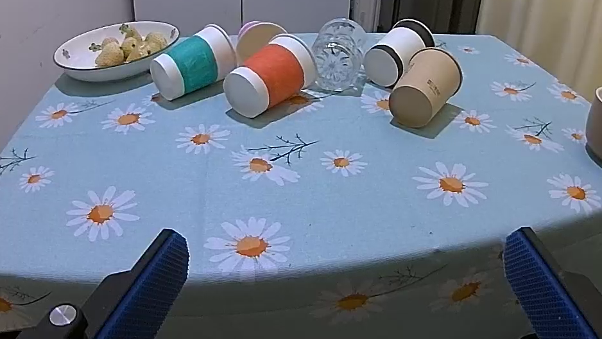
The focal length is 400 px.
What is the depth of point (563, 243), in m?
0.323
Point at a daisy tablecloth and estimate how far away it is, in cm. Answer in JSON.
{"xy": [321, 208], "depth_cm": 31.2}
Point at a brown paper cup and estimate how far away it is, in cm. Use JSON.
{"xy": [425, 95], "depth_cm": 40.5}
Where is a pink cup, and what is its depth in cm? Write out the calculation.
Position in the image: (258, 36)
Edges: (234, 50), (272, 22)
Span in pixels = sqrt((272 - 234)**2 + (50 - 22)**2) = 47 px
Physical span ~ 5.9 cm
Distance from the camera = focal length * physical span / span in pixels = 400 * 5.9 / 47 = 50.2 cm
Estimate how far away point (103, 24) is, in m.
1.246
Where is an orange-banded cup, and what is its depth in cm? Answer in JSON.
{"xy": [270, 84], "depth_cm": 40.9}
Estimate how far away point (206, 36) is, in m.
0.452
